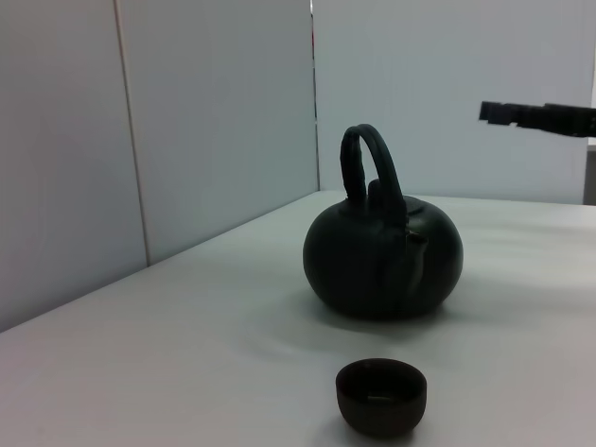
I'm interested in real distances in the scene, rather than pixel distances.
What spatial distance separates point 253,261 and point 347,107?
0.38 meters

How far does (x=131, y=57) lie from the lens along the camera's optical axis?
58.5 cm

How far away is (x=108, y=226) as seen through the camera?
585 mm

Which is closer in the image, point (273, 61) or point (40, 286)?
point (40, 286)

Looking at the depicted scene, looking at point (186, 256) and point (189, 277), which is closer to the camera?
point (189, 277)

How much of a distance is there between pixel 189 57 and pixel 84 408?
0.42 metres

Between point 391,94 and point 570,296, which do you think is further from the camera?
point 391,94

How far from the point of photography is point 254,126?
2.575ft

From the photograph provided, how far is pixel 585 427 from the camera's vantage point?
323 mm

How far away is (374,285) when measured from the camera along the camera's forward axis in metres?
0.44

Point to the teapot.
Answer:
(383, 263)

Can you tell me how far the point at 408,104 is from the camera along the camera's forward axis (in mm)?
866

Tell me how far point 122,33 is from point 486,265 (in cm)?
42.8

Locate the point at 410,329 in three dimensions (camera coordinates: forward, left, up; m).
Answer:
(0.452, -0.088, -0.083)

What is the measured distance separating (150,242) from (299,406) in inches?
13.38

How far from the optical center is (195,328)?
478mm

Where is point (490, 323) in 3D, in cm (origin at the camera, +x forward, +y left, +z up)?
(45.5, -15.0, -7.9)

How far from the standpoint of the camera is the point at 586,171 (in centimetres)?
79.8

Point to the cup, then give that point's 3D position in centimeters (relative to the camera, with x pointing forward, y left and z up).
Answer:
(380, 395), at (35.1, -5.0, -10.5)
